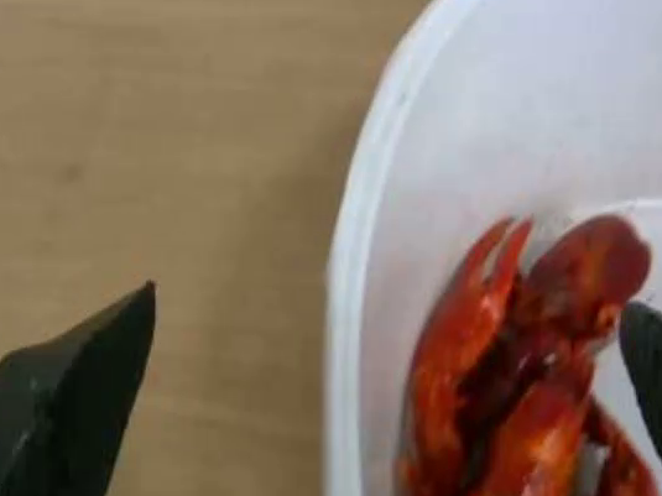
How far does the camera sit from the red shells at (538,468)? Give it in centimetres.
Judging by eye, the red shells at (538,468) are 14.8 centimetres from the camera.
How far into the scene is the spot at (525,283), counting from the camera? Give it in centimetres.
The image puts the spot at (525,283) at a depth of 19.6 centimetres.
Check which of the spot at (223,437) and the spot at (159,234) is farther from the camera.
In this photo, of the spot at (223,437) and the spot at (159,234), the more distant one is the spot at (159,234).
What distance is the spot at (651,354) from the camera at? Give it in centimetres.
The camera is separated from the spot at (651,354) by 11.6 centimetres.
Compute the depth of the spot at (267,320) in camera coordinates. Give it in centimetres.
In camera coordinates, the spot at (267,320) has a depth of 22.7 centimetres.
